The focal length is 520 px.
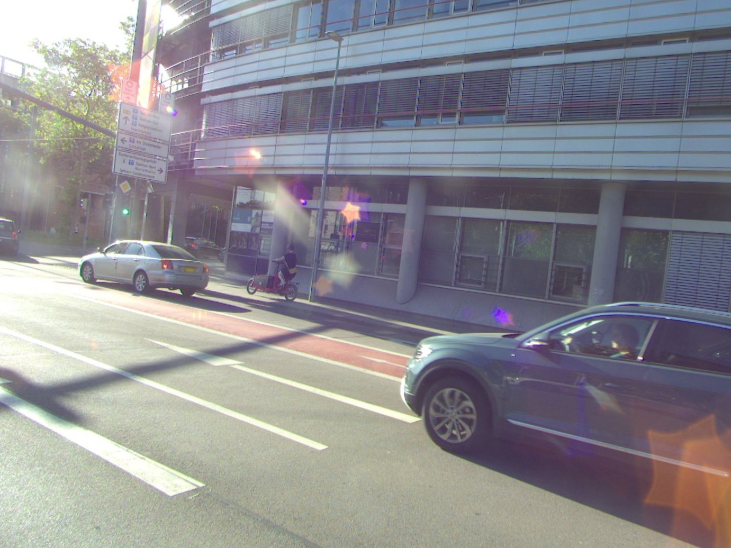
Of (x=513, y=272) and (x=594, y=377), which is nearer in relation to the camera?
(x=594, y=377)

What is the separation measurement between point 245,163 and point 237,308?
8.13 meters

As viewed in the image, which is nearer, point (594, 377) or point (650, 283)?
point (594, 377)

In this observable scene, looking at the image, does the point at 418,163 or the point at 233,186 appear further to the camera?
the point at 233,186

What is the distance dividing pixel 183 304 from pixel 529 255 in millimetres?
9903

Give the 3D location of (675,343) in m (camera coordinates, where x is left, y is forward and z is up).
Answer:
(-2.59, 4.18, -0.55)

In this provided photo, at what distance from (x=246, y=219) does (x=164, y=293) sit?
27.6 ft

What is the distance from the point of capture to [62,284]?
15.7 metres

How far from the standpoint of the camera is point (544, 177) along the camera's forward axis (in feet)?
45.8

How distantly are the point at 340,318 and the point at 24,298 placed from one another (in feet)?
24.0

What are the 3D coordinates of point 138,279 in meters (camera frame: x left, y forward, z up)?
(6.40, 15.33, -0.16)

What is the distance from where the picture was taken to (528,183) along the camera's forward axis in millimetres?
15124

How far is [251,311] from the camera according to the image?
14.5 metres

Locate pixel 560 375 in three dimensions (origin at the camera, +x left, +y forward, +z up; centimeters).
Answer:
(-161, 419, -80)

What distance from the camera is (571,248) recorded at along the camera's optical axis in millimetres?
14840

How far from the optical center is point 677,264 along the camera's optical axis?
42.7ft

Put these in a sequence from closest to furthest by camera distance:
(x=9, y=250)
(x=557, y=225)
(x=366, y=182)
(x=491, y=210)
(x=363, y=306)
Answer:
(x=557, y=225), (x=491, y=210), (x=363, y=306), (x=366, y=182), (x=9, y=250)

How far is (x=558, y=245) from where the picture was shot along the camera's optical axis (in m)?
15.0

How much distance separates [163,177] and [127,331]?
1623 centimetres

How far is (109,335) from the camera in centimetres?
848

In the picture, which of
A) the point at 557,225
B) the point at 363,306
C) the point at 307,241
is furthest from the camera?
the point at 307,241

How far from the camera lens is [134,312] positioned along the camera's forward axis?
1152 cm

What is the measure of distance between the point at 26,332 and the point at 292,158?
41.0 feet
